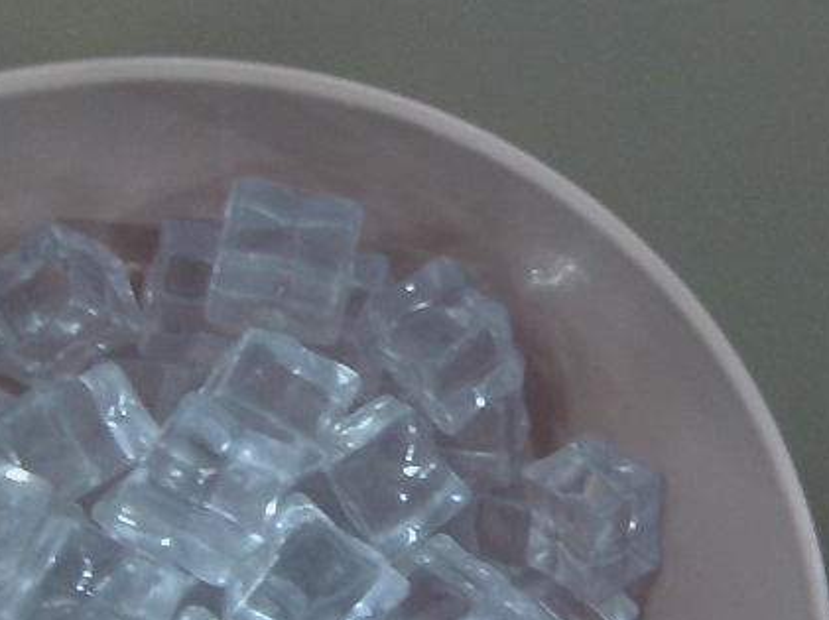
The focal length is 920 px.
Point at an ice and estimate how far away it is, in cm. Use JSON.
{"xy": [40, 311], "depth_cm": 17.0}
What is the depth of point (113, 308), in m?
0.17
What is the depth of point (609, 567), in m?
0.18
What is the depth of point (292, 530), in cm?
16.0
